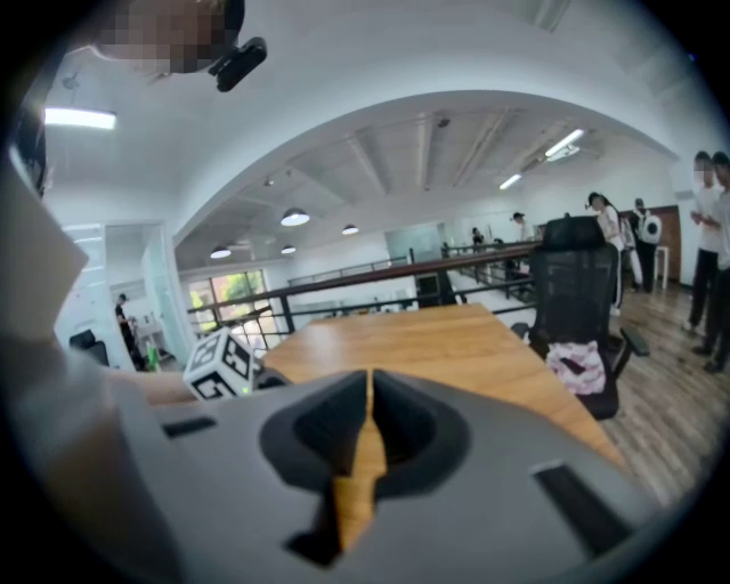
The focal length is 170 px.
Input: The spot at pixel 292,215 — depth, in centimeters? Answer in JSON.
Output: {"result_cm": 289.1}
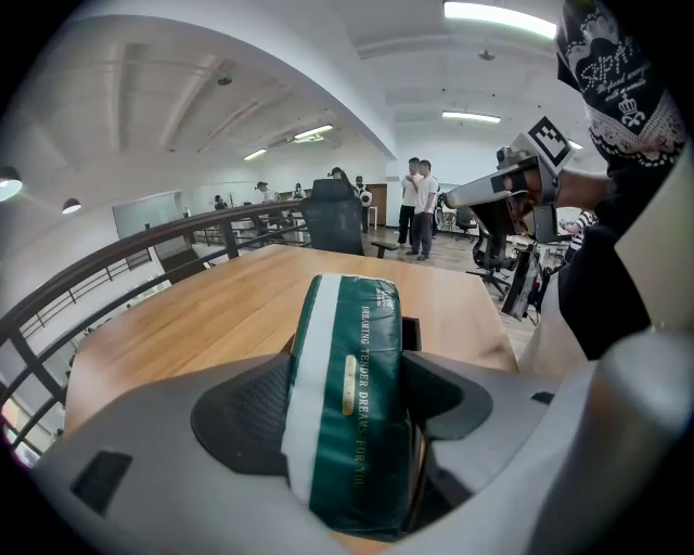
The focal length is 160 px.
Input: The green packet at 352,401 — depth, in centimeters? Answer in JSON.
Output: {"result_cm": 7.0}
